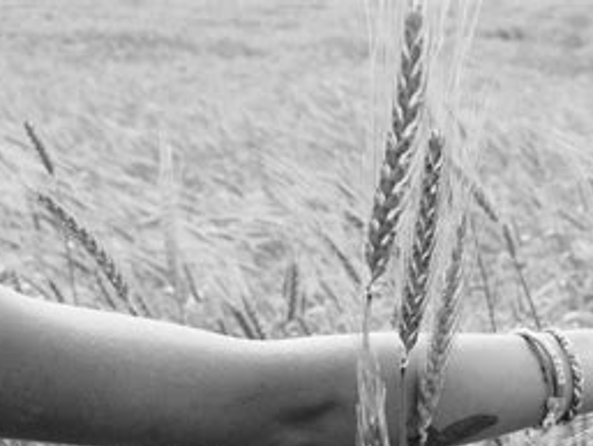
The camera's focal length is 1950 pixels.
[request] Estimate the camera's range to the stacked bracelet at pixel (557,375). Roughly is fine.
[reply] 1.3m
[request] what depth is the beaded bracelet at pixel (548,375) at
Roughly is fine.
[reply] 1.3m
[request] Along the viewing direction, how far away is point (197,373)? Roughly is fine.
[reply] 1.2m
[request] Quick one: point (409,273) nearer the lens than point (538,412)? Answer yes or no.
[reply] Yes
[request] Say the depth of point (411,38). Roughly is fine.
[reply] 1.1m
